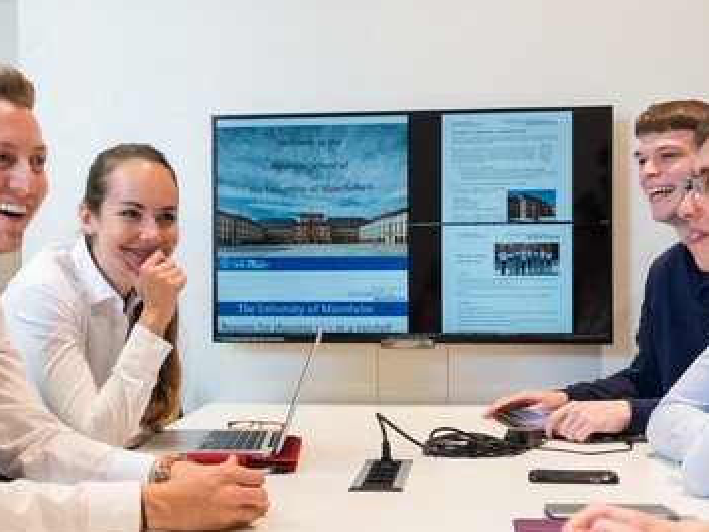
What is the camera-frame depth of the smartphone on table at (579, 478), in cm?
254.7
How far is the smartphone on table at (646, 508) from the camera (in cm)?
207.0
